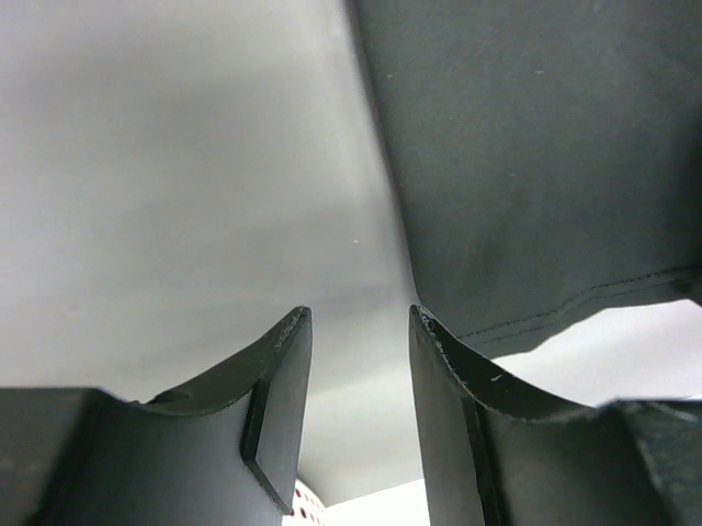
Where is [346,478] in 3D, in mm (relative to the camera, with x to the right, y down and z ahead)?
(-7, 151, 299)

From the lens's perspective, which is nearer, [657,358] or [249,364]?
[249,364]

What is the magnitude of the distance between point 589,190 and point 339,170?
0.286 feet

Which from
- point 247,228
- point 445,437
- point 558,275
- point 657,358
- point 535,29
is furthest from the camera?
point 657,358

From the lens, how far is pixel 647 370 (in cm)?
28.1

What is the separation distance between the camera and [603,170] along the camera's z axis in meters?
0.142

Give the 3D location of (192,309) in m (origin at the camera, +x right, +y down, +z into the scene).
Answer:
(-0.059, 0.016, 0.153)

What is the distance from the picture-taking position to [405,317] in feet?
0.603

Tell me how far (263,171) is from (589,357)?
221 millimetres

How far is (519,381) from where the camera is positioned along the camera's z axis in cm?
8.4

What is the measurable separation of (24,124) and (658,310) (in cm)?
27.8

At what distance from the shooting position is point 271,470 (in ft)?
0.284

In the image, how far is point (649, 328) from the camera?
239mm

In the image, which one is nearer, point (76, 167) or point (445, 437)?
point (445, 437)

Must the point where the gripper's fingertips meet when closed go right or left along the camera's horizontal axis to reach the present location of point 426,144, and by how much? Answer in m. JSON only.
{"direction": "right", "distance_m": 0.019}

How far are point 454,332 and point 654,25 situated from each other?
0.121m

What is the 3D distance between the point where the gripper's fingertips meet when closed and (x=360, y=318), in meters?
0.029

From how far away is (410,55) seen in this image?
0.350ft

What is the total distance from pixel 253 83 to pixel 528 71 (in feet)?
0.240

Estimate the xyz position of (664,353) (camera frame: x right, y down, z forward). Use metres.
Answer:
(0.194, 0.057, 0.267)

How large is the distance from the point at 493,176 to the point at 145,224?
4.24 inches

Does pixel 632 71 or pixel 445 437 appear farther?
pixel 632 71

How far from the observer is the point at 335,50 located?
0.341 feet

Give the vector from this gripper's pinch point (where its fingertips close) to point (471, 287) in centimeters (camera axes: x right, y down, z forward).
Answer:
(4.3, -1.0, 1.7)

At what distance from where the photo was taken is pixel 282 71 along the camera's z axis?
10.5 cm

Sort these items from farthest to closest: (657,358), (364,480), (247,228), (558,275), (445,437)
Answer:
(364,480), (657,358), (558,275), (247,228), (445,437)

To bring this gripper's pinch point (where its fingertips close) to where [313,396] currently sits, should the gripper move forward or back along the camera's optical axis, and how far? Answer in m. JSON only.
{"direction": "forward", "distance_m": 0.064}
